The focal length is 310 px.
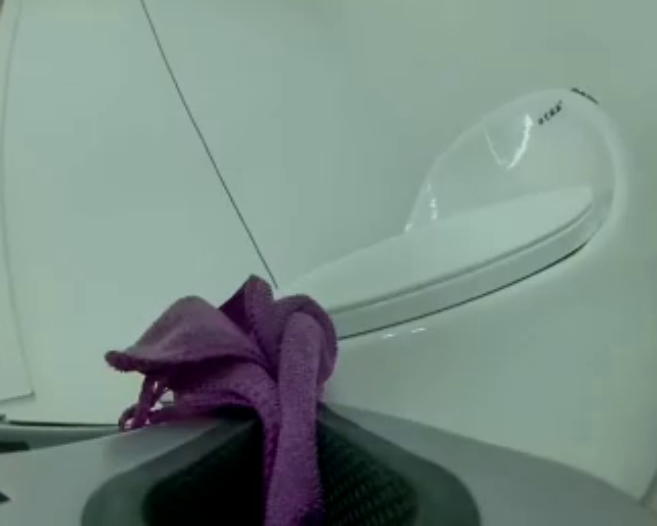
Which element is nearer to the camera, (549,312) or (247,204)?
(549,312)

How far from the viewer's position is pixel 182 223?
89.8cm

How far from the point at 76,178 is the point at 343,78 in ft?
3.668

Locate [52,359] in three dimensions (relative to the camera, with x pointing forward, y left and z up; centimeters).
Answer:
(69.9, 83.0, -31.3)

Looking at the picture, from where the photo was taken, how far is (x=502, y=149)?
18.31 inches

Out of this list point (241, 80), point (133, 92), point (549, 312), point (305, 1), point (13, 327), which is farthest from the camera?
point (305, 1)

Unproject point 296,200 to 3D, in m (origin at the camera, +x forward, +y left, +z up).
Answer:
(1.038, 0.107, 0.214)

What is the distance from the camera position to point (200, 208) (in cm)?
92.4

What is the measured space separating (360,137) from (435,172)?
643mm

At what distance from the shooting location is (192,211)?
91.4 centimetres

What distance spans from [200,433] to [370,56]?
138.8cm

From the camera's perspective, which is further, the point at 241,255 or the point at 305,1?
the point at 305,1

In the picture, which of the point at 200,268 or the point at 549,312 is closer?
the point at 549,312

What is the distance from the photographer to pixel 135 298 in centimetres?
81.9

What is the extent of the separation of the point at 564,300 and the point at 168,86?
125.9 cm

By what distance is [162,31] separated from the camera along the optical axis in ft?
3.145

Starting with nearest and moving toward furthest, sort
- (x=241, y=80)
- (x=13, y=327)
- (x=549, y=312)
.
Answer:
(x=549, y=312), (x=13, y=327), (x=241, y=80)

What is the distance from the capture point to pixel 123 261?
820mm

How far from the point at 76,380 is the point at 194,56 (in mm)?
1247

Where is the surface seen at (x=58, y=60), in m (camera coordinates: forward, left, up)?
(0.796, 1.053, 0.814)

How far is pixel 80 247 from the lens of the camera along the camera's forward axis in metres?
0.776

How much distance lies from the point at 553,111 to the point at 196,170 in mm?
956

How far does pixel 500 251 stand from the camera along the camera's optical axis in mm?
183
